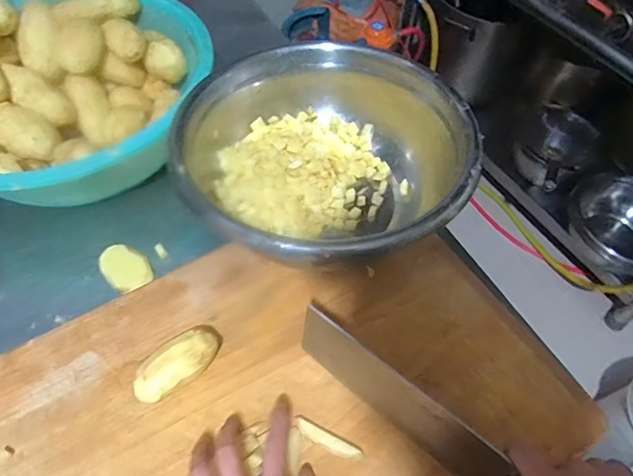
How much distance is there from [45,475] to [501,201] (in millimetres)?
1491

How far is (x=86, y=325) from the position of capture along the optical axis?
0.485 metres

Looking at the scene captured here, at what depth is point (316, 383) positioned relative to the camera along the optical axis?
463 millimetres

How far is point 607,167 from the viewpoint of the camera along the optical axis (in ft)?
4.665

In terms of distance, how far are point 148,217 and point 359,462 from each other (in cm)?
39.3

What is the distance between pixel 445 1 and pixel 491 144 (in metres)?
0.466

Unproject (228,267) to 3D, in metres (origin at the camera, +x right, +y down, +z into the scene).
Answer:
(-0.103, 0.035, 0.538)

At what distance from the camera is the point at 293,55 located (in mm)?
589

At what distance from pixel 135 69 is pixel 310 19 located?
1.778 feet

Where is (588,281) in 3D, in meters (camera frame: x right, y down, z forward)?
(0.806, 0.129, 1.361)

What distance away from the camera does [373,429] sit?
440mm

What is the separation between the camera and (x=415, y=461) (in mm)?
422

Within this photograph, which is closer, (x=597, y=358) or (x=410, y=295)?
(x=410, y=295)

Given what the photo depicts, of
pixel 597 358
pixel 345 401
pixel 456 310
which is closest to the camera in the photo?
pixel 345 401

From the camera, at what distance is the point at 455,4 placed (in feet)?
4.615

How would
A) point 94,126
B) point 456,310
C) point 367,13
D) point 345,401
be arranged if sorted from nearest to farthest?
point 345,401 → point 456,310 → point 94,126 → point 367,13

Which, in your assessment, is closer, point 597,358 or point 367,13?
point 367,13

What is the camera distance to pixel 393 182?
1.968 feet

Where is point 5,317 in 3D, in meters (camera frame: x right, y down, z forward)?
(-0.348, 0.089, 0.514)

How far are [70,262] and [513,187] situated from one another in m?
1.320

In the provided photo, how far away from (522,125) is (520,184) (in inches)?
9.90

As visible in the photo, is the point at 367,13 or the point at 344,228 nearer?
the point at 344,228

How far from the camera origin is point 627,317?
1.296 metres
